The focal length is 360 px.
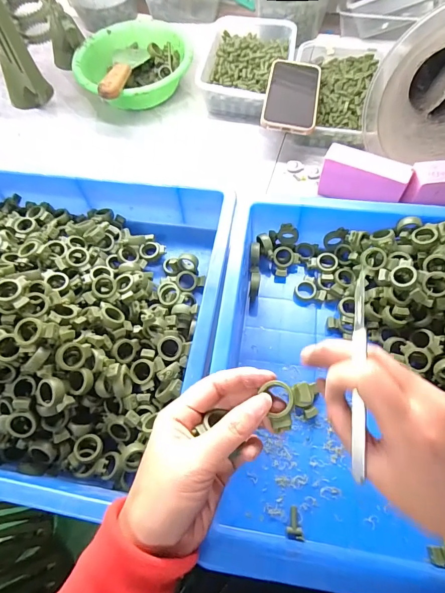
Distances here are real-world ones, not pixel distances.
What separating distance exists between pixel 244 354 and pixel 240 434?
18.0cm

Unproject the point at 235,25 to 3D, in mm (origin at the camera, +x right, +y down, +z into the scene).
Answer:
(24, -506, 666)

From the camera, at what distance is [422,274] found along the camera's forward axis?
1.268 ft

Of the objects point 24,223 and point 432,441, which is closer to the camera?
point 432,441

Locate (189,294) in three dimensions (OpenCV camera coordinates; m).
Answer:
(-0.042, -0.003, 0.446)

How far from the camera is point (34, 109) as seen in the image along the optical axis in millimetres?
651

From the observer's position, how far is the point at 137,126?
2.040 feet

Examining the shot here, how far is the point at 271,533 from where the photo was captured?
340mm

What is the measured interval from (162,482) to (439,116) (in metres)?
0.621

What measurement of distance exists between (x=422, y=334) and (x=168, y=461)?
1.016 ft

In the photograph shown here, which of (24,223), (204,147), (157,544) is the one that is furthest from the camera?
(204,147)

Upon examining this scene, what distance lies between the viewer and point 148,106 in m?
0.614

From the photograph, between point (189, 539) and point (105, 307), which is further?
point (105, 307)

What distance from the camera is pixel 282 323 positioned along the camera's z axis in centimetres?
44.2

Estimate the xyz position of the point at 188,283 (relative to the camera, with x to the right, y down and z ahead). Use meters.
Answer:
(-0.043, -0.016, 0.457)

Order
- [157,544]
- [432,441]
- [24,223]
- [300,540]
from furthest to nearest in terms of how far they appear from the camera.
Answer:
[24,223] → [300,540] → [157,544] → [432,441]

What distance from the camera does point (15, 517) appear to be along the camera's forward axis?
775 mm

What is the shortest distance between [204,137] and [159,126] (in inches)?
3.18

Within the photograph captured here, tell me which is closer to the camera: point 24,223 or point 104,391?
point 104,391

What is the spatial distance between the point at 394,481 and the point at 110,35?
0.793 metres

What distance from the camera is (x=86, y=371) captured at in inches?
13.89

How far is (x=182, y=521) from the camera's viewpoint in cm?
22.9

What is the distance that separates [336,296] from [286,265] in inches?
2.91
